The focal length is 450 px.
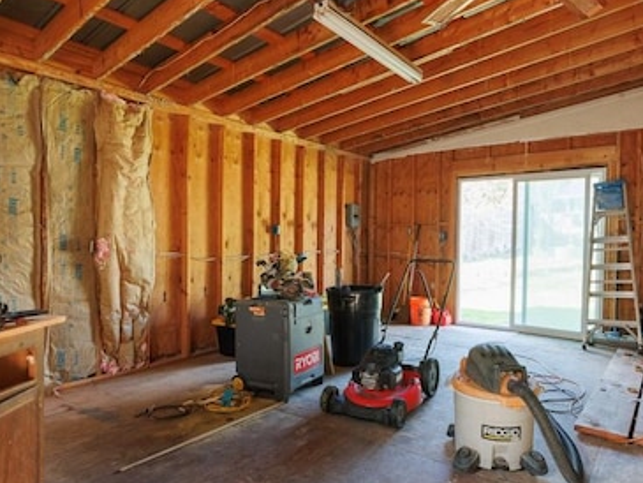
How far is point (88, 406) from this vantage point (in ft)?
11.9

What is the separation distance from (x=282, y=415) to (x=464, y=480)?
1.43 meters

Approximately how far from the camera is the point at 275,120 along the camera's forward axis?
5.76 meters

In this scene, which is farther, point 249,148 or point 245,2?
point 249,148

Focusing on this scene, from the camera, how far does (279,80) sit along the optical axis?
4.67 meters

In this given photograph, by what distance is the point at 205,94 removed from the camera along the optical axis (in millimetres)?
4724

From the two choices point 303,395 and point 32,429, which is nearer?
point 32,429

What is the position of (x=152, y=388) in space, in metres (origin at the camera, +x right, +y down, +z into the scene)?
(-1.43, 1.28, 3.99)

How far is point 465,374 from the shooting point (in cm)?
253

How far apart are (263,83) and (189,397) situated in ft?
10.3

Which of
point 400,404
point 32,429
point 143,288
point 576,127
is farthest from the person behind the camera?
point 576,127

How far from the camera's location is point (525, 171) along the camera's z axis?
5945 millimetres

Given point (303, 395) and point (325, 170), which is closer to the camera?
point (303, 395)

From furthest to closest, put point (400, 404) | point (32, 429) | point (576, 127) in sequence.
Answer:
point (576, 127)
point (400, 404)
point (32, 429)

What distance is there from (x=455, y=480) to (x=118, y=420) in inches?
93.2

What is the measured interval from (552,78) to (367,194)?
3.37 m

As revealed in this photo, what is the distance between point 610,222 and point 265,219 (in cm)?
437

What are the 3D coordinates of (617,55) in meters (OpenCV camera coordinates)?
(3.02, -1.88, 4.35)

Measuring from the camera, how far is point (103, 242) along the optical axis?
13.9ft

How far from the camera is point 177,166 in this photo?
4941 millimetres

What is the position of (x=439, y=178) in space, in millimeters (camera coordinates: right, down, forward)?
(1852, -955, 6803)

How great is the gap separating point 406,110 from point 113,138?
3361mm

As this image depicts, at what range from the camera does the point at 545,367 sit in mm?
4354
